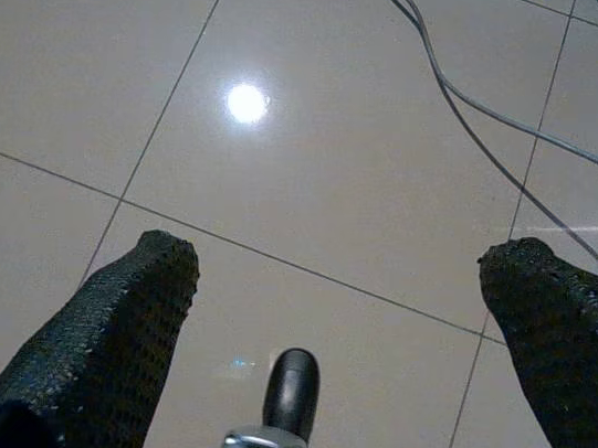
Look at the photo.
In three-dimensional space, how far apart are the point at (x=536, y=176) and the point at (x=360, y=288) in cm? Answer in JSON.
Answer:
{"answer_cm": 33.8}
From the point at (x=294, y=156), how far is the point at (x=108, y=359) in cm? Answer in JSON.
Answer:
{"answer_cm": 65.0}
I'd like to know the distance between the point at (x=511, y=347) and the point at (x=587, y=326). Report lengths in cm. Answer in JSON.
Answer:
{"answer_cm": 2.5}
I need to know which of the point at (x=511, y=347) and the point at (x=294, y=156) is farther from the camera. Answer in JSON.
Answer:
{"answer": "point at (x=294, y=156)"}
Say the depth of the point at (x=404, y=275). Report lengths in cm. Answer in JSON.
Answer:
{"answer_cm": 66.2}
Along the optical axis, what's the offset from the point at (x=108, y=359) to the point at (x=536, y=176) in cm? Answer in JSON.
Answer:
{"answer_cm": 63.4}
